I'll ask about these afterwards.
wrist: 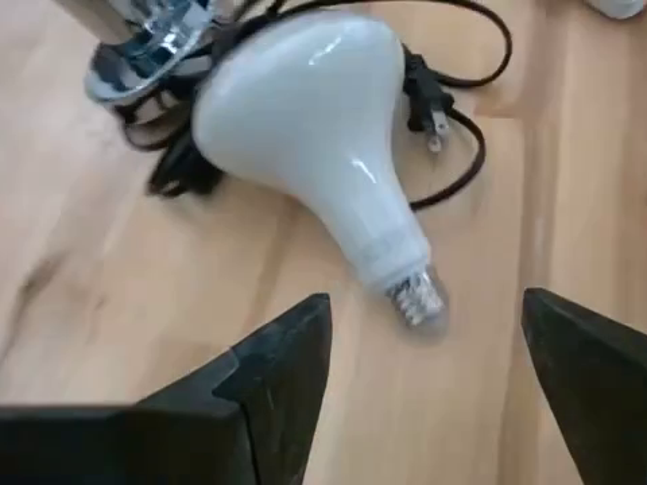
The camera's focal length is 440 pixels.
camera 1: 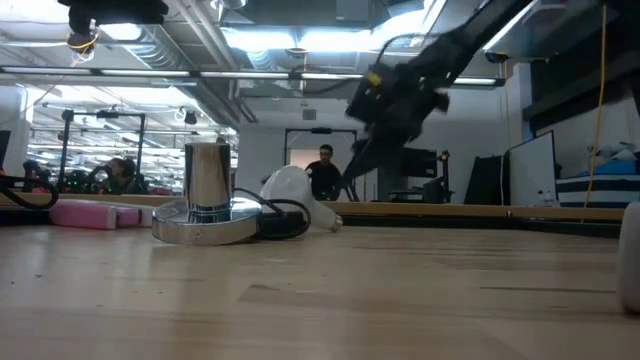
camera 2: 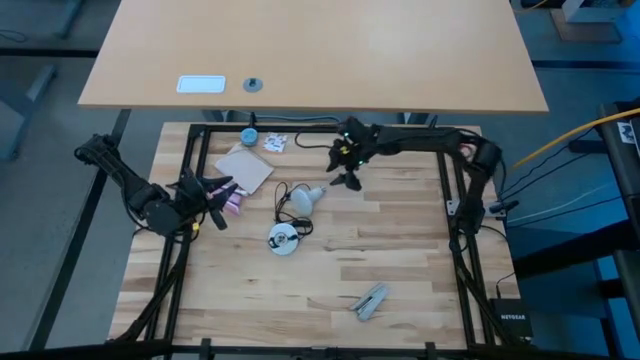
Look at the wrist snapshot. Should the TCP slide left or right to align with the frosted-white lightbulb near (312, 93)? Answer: Left
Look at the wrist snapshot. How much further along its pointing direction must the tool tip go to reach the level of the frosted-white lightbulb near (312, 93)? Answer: 7.8 cm
